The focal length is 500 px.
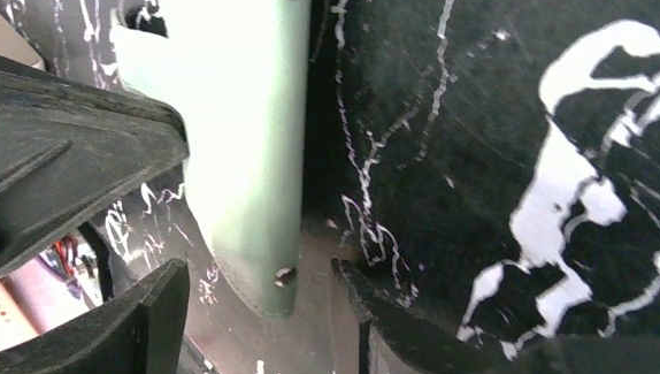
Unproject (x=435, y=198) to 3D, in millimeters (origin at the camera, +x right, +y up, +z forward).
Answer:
(25, -3, 122)

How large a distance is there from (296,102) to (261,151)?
0.050 feet

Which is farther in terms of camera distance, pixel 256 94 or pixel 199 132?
pixel 199 132

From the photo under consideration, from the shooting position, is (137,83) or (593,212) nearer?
(593,212)

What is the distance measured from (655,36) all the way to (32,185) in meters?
0.157

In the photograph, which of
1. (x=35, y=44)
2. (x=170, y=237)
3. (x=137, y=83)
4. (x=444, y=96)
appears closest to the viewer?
(x=444, y=96)

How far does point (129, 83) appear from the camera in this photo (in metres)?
0.179

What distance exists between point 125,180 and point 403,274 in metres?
0.091

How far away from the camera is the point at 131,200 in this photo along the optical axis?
0.255 metres

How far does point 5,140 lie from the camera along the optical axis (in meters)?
0.133

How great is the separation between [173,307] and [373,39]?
0.080 meters

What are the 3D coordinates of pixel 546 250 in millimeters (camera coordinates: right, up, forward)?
(44, -13, 107)

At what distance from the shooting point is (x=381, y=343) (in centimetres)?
8.0

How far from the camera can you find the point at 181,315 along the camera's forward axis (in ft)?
0.418

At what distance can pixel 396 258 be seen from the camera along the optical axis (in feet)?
0.449

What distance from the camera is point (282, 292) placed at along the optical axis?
0.151m

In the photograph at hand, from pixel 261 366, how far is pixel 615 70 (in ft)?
0.584

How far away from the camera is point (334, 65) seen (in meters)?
0.129

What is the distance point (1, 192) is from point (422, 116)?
12.5 centimetres

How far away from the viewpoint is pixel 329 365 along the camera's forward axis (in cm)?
17.7

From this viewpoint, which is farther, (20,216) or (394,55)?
(20,216)

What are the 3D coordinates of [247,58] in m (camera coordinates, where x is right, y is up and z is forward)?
(-0.020, 0.031, 0.122)

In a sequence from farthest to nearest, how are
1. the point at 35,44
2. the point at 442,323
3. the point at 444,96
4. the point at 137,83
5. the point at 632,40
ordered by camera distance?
the point at 35,44
the point at 137,83
the point at 442,323
the point at 444,96
the point at 632,40
